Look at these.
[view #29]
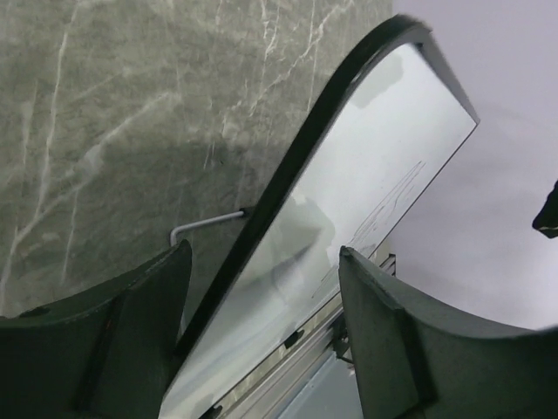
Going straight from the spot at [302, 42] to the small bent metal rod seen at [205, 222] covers 276 millimetres.
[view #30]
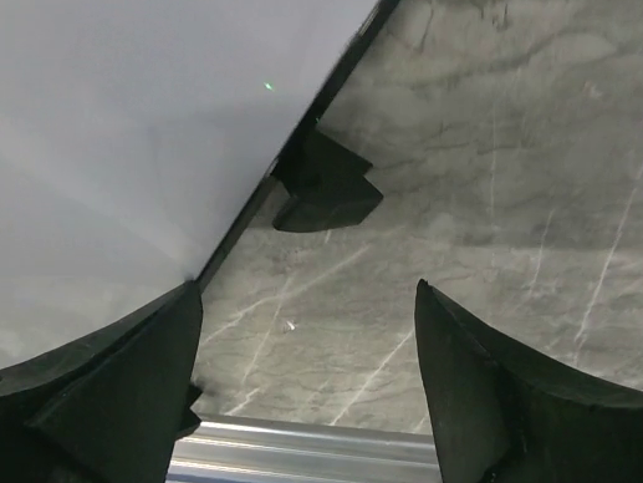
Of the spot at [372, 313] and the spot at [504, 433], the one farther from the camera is the spot at [372, 313].
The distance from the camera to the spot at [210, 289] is 194 millimetres.
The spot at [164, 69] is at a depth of 134 millimetres.
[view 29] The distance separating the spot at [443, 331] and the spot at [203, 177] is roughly 266 millimetres.
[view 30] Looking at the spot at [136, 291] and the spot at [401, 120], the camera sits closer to the spot at [401, 120].
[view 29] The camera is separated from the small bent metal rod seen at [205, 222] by 310 millimetres.
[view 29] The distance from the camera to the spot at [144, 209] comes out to 256 millimetres.
